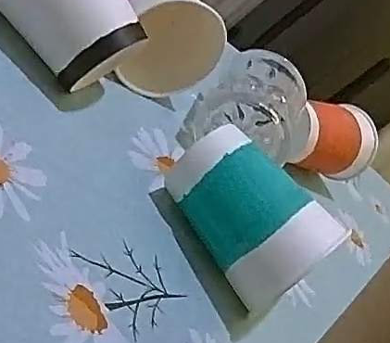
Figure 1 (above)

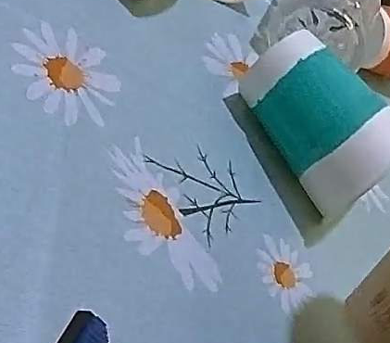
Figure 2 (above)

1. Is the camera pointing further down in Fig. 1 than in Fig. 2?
No.
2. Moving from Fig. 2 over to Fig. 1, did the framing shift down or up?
Up.
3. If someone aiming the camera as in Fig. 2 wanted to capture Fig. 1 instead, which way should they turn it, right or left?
Right.
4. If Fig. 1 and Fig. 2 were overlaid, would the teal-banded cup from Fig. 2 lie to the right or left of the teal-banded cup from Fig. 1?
Right.
